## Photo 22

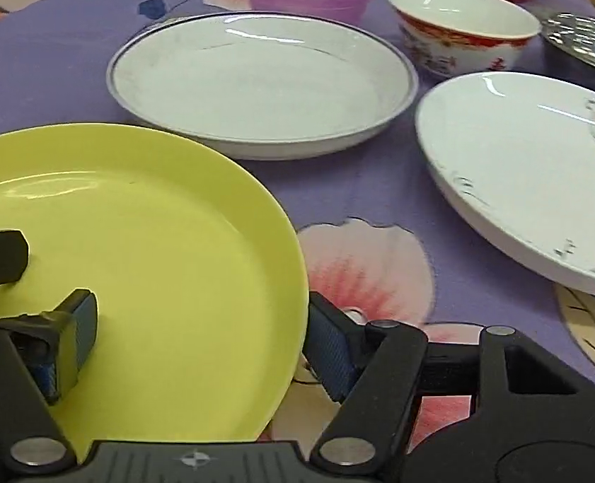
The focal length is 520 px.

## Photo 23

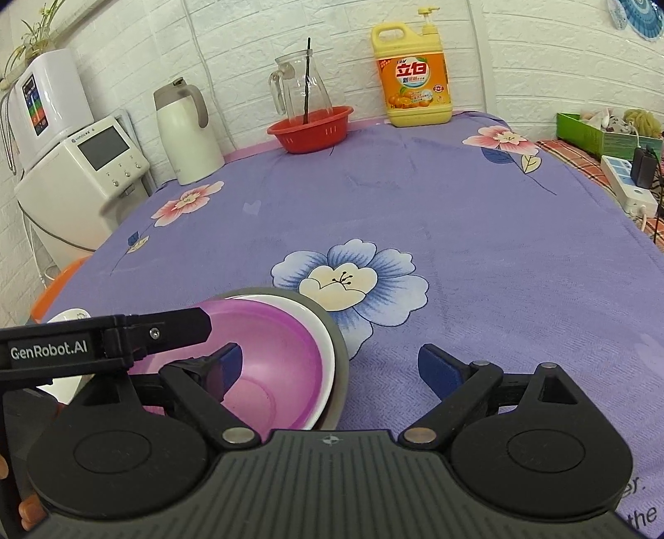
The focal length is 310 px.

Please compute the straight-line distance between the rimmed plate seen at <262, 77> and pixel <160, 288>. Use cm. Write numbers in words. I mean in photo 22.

Twenty centimetres.

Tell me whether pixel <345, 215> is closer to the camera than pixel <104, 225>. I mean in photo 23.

Yep.

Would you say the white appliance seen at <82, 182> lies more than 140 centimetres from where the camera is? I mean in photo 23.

Nope.

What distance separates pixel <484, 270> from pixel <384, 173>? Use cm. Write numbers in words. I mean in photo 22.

Eight centimetres.

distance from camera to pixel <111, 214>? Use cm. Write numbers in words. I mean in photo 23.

Sixty-seven centimetres.

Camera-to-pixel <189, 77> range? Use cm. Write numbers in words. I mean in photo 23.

Sixty-three centimetres.

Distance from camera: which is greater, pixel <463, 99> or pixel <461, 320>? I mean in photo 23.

Pixel <463, 99>.

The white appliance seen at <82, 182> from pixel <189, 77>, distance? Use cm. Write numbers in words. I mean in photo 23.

Thirty-eight centimetres.

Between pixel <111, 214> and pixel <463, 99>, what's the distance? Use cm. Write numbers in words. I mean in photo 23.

Ninety-six centimetres.

